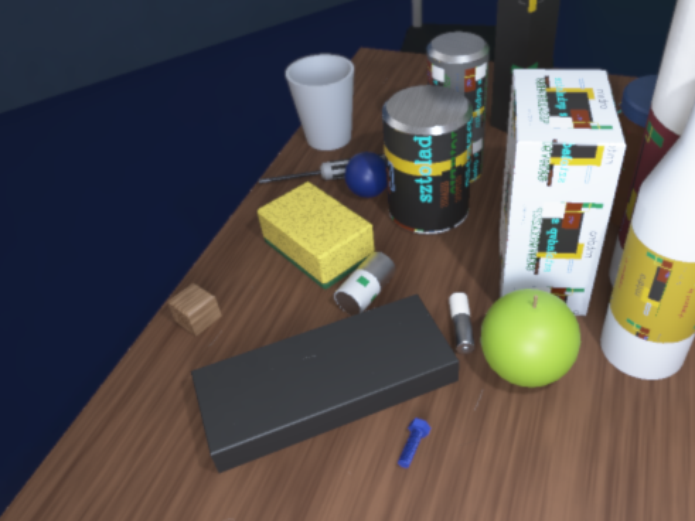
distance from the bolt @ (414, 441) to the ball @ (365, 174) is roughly 10.3 inches
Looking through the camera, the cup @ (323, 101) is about 25.0 inches away.
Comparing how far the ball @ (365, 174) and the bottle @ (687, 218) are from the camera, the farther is the ball.
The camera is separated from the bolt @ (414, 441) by 16.4 inches.
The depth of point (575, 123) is 15.8 inches.
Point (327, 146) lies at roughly 26.8 inches from the camera.
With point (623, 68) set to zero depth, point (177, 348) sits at -82.7 inches.
